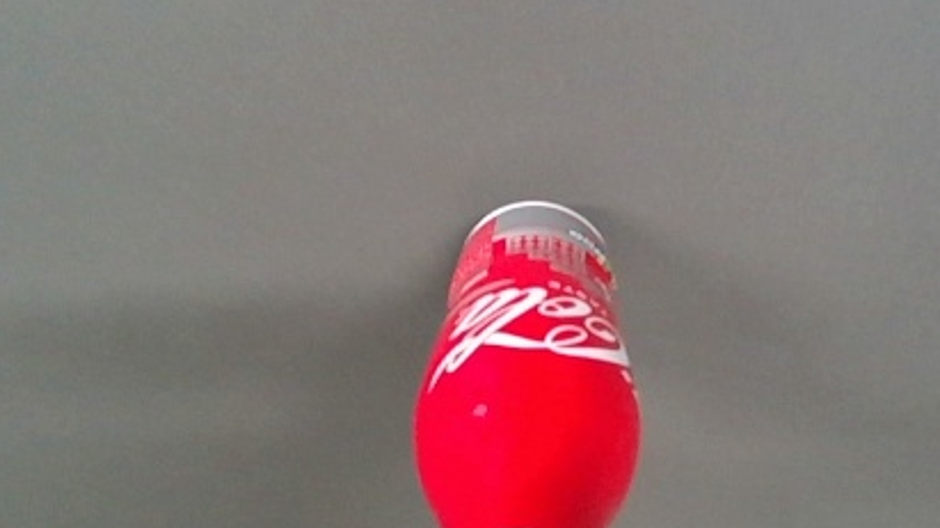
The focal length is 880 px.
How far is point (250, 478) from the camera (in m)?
0.333
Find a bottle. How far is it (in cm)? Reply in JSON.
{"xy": [527, 426], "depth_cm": 16.6}
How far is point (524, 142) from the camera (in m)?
0.289
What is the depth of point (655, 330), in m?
0.316
